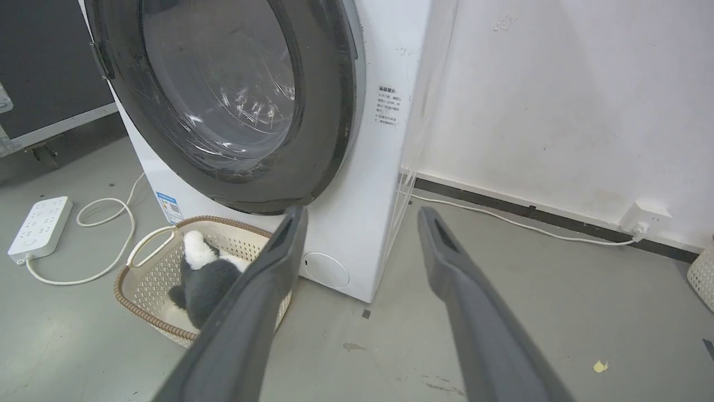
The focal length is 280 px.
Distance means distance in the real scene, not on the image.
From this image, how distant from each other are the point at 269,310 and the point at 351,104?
0.283 meters

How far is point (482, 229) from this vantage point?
884mm

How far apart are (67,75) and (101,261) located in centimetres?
76.1

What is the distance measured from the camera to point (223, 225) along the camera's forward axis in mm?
620

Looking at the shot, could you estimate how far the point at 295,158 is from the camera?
407mm

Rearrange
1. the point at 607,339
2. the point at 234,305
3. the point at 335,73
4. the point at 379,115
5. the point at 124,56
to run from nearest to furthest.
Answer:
the point at 234,305
the point at 335,73
the point at 379,115
the point at 124,56
the point at 607,339

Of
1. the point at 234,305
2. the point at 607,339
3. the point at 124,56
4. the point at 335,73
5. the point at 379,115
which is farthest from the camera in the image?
the point at 607,339

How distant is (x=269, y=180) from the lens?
1.486 feet

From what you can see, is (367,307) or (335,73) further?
(367,307)

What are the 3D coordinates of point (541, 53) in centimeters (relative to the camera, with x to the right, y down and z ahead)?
(46.8, -36.6, 67.6)

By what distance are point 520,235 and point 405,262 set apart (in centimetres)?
41.2

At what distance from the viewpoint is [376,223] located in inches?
18.45

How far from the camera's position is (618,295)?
0.705 m

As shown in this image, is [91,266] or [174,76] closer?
[174,76]

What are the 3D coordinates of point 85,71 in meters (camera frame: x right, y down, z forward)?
(-1.016, -0.478, 0.974)

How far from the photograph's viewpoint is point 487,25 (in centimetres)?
68.5

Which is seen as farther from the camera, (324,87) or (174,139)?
(174,139)

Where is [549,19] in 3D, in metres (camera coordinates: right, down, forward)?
(0.461, -0.428, 0.632)

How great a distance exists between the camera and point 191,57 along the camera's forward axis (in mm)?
481

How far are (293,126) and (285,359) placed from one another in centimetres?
45.5

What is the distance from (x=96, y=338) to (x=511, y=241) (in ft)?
3.531

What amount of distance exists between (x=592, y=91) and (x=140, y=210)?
4.352 ft

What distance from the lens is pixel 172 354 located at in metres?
0.527
